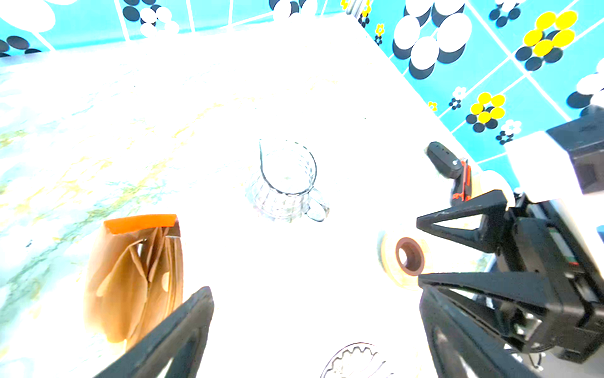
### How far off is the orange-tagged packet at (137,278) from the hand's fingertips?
Approx. 18.7 centimeters.

